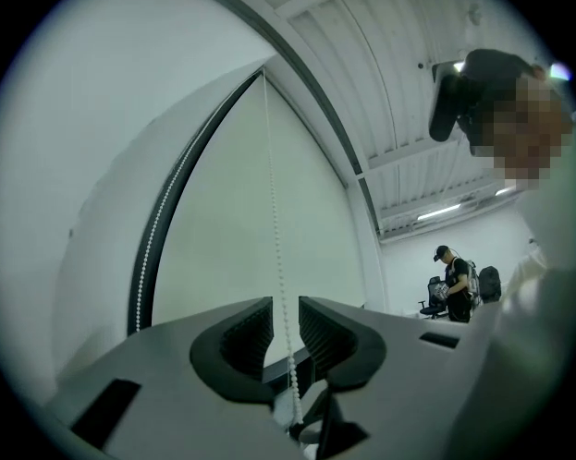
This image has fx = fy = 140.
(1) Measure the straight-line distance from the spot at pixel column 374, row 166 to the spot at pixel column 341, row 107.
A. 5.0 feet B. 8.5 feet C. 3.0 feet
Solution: C
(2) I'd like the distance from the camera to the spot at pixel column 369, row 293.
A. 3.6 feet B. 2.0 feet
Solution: A
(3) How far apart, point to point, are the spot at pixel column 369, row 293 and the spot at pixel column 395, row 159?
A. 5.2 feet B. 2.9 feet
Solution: A
